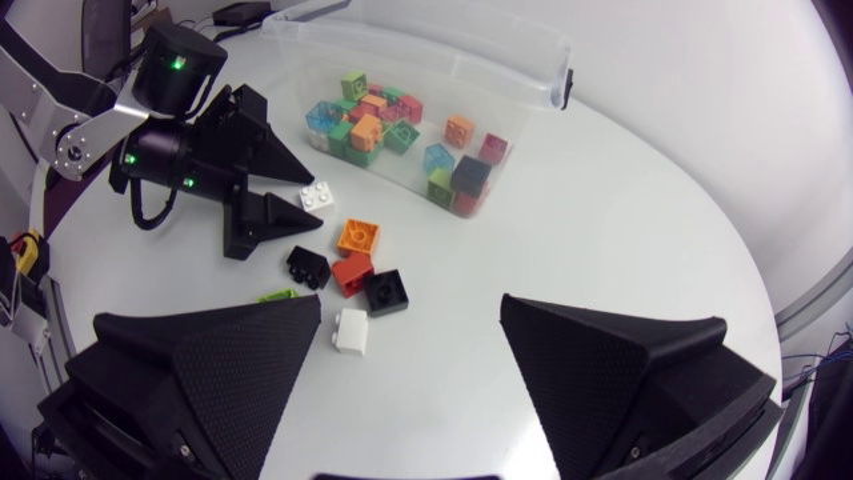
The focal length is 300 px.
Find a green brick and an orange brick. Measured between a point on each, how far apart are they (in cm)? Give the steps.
Green brick: at (440, 194), depth ≈ 31.1 cm
Orange brick: at (360, 234), depth ≈ 28.0 cm
Gap across the image ≈ 8.7 cm
Depth gap = 31.1 - 28.0 = 3.1 cm
Straight-line distance = sqrt(gap across the image^2 + depth gap^2) = sqrt(8.7^2 + 3.1^2) = 9.2 cm
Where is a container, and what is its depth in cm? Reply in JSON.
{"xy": [428, 75], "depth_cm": 20.2}
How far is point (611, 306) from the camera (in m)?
0.272
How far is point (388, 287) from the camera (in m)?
0.252
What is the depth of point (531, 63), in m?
0.294
